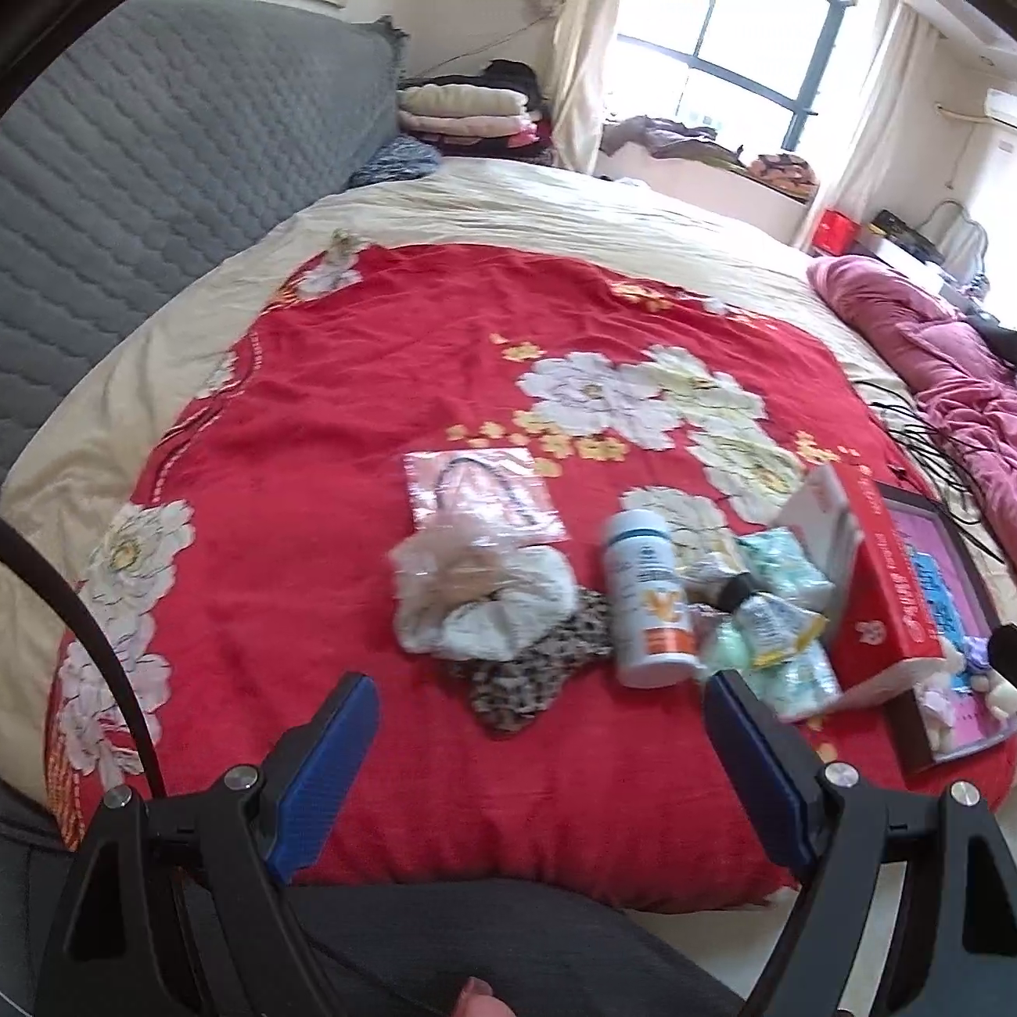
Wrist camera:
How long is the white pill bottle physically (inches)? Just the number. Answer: 4.6
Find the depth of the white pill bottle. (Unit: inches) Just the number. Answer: 10.8
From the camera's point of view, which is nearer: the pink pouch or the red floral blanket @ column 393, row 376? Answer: pink pouch
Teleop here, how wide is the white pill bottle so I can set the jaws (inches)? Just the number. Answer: 1.9
